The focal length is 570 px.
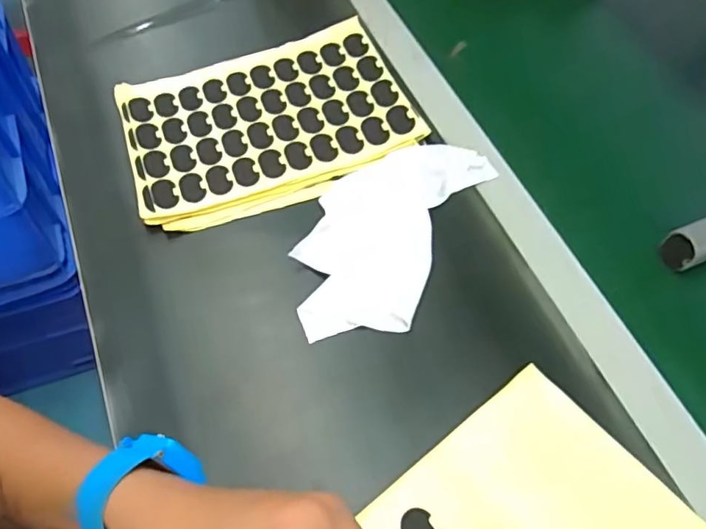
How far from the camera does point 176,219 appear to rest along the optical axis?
1.395ft

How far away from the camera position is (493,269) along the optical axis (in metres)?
0.403

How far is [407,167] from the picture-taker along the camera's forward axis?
442 mm

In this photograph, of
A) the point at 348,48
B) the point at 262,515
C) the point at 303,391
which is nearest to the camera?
the point at 262,515

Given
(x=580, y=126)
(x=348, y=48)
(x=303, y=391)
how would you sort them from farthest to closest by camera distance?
(x=580, y=126) > (x=348, y=48) > (x=303, y=391)

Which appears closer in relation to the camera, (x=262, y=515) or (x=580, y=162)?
(x=262, y=515)

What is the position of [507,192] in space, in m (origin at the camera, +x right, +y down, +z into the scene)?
(0.116, -0.055, 0.452)

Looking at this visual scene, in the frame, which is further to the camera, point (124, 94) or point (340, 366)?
point (124, 94)

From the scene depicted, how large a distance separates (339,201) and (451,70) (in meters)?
0.313

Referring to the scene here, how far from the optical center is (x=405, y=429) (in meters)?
0.356

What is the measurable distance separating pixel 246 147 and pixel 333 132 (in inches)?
2.85

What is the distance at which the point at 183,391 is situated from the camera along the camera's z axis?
37.4 centimetres

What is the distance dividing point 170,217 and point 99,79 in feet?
0.618

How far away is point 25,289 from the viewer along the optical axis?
82.8cm

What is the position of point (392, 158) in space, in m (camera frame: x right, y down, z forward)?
(0.029, -0.082, 0.448)

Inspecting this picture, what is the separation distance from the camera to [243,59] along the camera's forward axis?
1.660ft

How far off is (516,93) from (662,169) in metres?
0.199

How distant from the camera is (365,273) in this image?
40.3 cm

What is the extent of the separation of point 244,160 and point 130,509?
300mm

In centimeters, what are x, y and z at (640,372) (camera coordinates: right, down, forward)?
(18.3, 7.0, 38.4)

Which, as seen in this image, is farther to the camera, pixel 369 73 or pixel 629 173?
pixel 629 173

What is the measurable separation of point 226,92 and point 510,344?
1.028 ft

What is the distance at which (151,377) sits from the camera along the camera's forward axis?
14.92 inches
